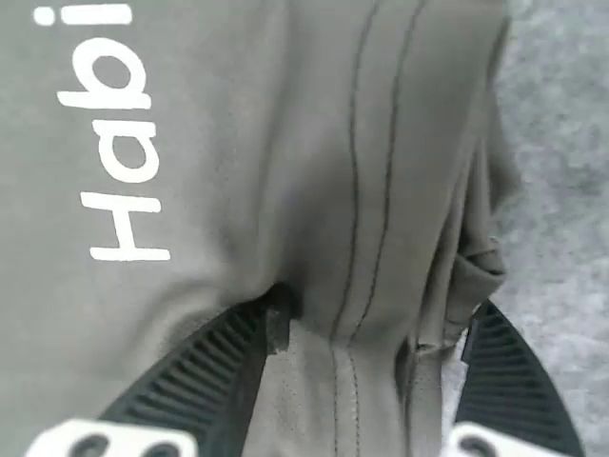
(1) Q: distance between the spot at pixel x=510, y=61 and the spot at pixel x=548, y=223?
1: 2 centimeters
2: 3 centimeters
3: 4 centimeters
Solution: 3: 4 centimeters
(2) I want to know how far the spot at pixel x=543, y=90 is from the camera.
1: 6 centimeters
2: 3 centimeters
3: 10 centimeters
Solution: 3: 10 centimeters
(3) closer one? the spot at pixel x=387, y=436 / the spot at pixel x=517, y=163
1: the spot at pixel x=387, y=436
2: the spot at pixel x=517, y=163
Solution: 2: the spot at pixel x=517, y=163
(4) depth of the spot at pixel x=500, y=230
1: 19 centimeters
2: 11 centimeters
Solution: 2: 11 centimeters
(5) How far away from the viewer does the spot at pixel x=492, y=231 sit?
1: 3 centimeters
2: 11 centimeters
3: 6 centimeters
Solution: 2: 11 centimeters
